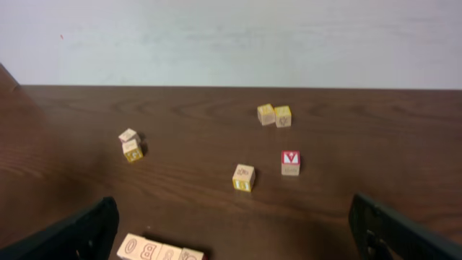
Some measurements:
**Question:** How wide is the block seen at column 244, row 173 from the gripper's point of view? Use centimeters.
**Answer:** 3.5 cm

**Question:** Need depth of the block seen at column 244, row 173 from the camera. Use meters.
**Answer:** 0.385 m

